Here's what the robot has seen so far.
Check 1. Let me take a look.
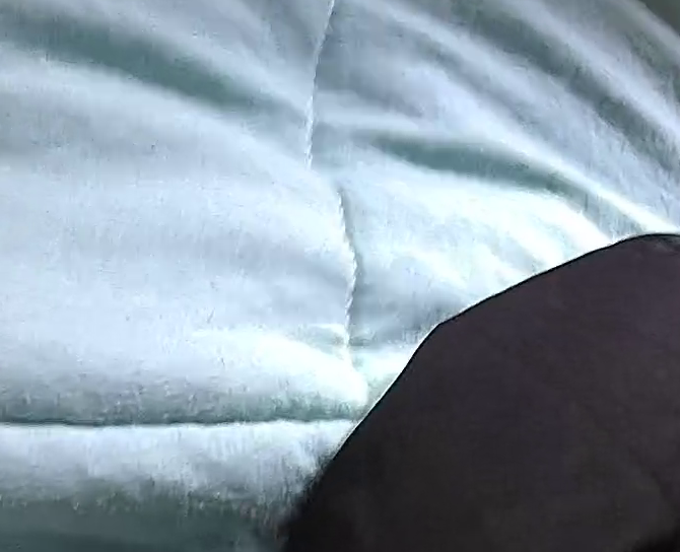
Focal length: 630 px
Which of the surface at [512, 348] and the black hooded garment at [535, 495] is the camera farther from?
The surface at [512, 348].
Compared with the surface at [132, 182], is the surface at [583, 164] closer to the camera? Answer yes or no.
No.
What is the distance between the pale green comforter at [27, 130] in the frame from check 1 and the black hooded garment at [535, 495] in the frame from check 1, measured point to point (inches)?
Roughly 4.1 in.
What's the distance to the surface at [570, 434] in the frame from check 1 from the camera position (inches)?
Roughly 4.0 in.
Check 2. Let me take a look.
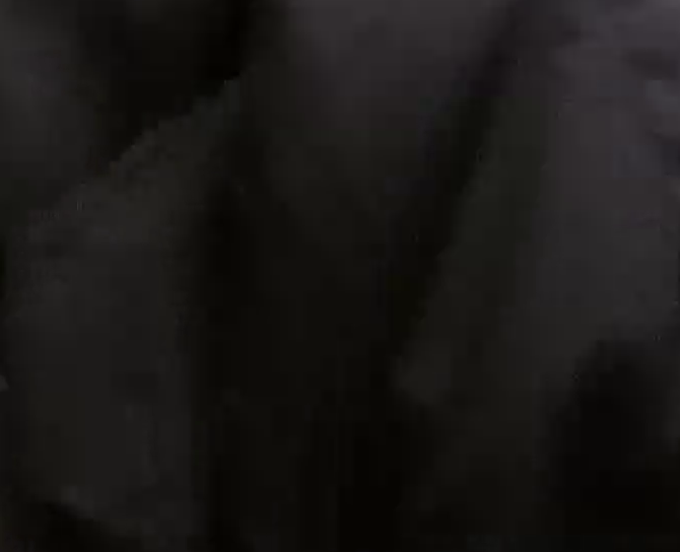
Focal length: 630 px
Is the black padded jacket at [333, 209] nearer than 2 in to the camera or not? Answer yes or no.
No.
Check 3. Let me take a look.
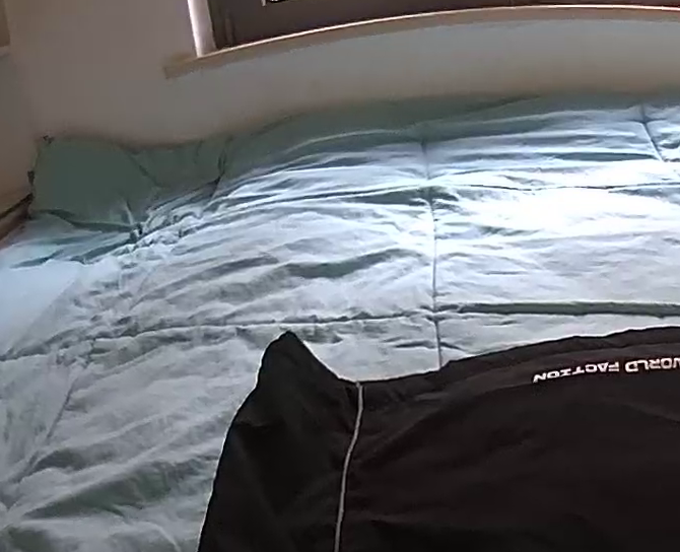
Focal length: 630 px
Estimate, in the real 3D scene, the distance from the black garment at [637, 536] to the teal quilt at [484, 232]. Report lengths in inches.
Roughly 21.1 in.
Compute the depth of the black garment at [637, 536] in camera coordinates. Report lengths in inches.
Roughly 8.8 in.
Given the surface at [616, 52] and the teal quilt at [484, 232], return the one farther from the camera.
The surface at [616, 52].
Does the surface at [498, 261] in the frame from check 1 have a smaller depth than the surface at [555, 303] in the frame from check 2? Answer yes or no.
No.
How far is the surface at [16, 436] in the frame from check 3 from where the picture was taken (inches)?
Roughly 21.4 in.
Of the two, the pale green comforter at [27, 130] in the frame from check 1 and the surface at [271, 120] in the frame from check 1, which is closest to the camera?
The pale green comforter at [27, 130] in the frame from check 1.
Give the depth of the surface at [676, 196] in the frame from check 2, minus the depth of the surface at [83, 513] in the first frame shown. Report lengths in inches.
1.0 in.
